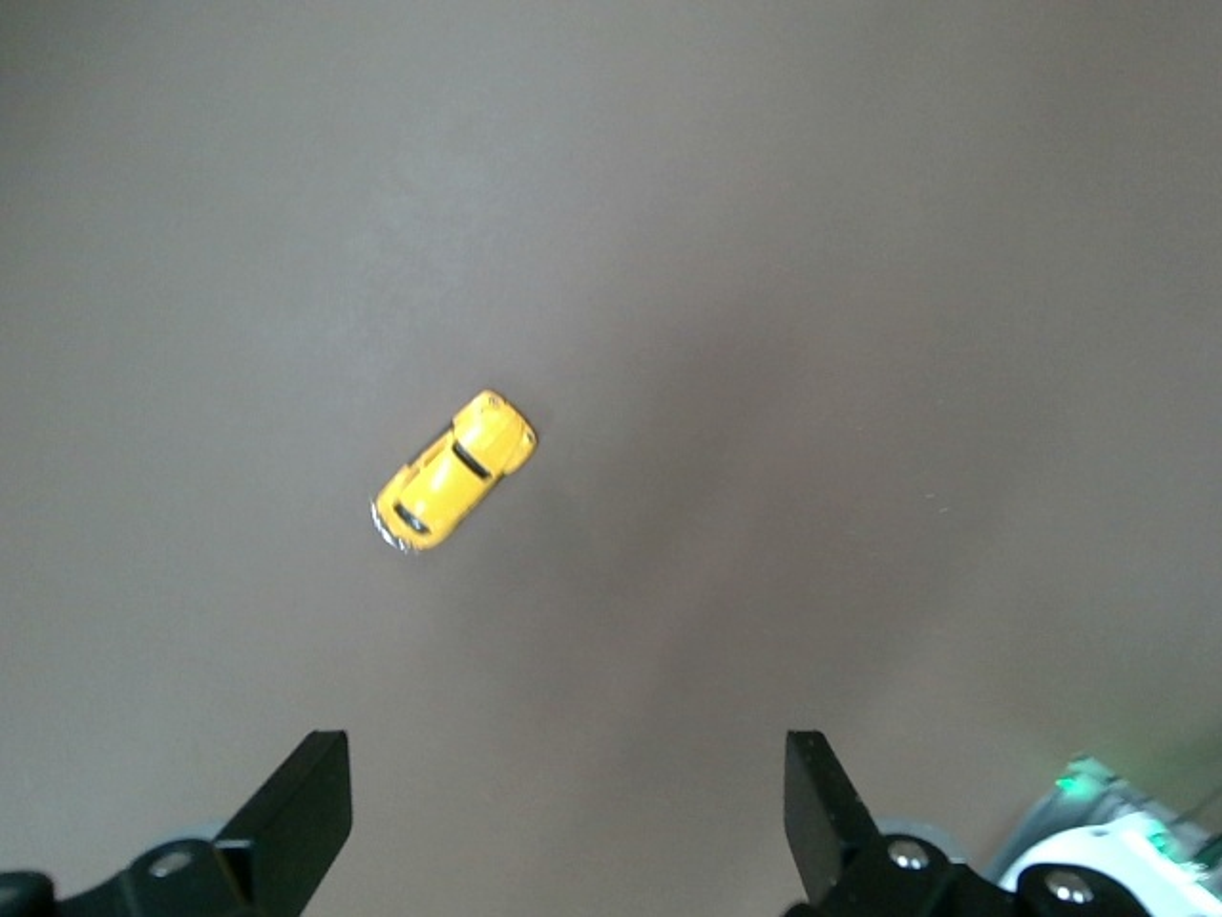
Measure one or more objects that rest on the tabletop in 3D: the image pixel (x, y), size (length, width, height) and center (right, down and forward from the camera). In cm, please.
1. yellow toy car: [487, 440], [11.1, 4.6, 3.3], [-9.6, 1.0, 44.7] cm

